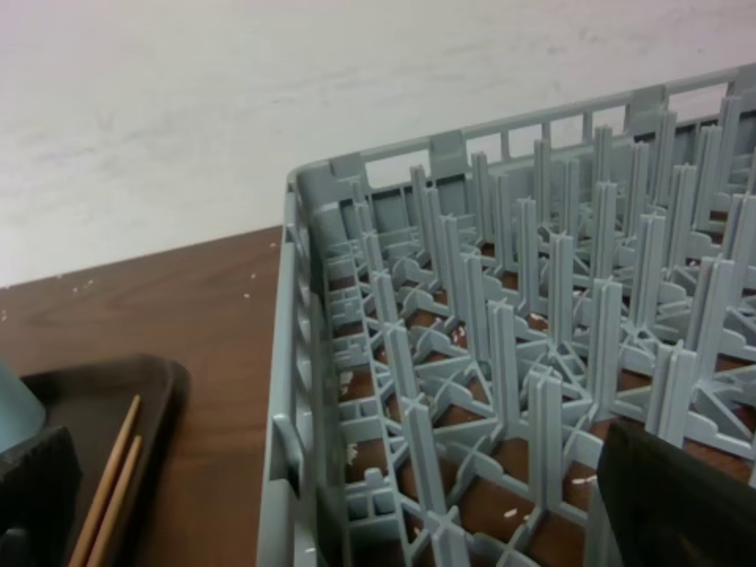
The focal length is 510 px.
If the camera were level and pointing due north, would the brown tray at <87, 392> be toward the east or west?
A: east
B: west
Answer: B
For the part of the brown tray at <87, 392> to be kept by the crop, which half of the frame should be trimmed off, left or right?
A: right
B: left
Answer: A
